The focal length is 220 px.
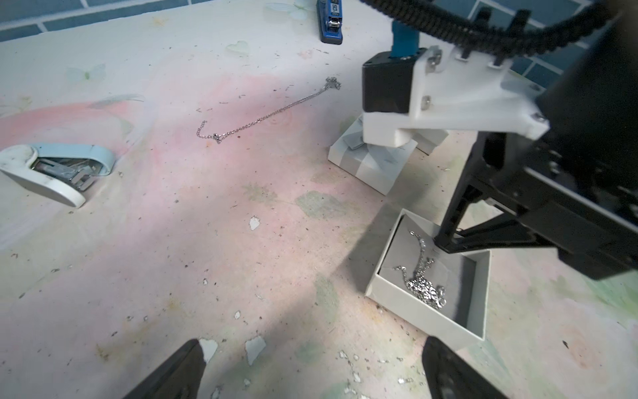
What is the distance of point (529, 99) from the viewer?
107mm

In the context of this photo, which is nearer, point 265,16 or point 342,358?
point 342,358

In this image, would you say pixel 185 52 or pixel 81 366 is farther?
pixel 185 52

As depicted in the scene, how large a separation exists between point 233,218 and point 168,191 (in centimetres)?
6.7

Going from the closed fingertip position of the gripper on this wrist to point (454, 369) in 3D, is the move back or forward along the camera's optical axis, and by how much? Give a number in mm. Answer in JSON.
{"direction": "back", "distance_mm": 24}

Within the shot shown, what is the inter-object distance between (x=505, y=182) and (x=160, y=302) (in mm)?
224

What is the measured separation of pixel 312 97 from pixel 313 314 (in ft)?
0.827

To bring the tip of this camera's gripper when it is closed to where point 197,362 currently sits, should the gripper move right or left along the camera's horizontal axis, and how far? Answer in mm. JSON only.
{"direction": "left", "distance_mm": 46}

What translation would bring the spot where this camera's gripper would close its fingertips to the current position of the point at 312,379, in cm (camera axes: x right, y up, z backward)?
(0.1, -5.4, -5.6)

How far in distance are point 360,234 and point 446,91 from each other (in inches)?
4.82

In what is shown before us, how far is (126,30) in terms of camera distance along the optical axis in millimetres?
327

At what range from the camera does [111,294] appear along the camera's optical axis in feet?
0.532

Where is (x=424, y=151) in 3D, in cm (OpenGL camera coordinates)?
(13.7, 7.1, -27.2)

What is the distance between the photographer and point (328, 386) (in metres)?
0.151

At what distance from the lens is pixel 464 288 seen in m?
0.188

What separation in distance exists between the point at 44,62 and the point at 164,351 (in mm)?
368

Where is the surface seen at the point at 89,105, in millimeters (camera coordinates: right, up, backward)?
(-246, 113, -247)

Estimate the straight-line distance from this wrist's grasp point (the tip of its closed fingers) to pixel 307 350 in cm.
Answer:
7.6

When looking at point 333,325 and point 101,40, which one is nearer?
point 333,325

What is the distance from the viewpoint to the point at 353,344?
0.539ft

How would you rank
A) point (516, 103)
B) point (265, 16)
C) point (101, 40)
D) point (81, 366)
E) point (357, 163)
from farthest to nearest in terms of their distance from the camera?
point (265, 16), point (101, 40), point (357, 163), point (81, 366), point (516, 103)

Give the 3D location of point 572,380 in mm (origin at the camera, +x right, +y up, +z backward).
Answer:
(202, -119, -172)

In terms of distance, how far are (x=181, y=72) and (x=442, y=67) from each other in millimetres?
315

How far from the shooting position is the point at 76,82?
0.861ft

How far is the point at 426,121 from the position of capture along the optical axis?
0.417ft

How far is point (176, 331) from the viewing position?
0.510 feet

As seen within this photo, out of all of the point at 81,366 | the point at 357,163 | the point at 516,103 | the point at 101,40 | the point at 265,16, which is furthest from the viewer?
the point at 265,16
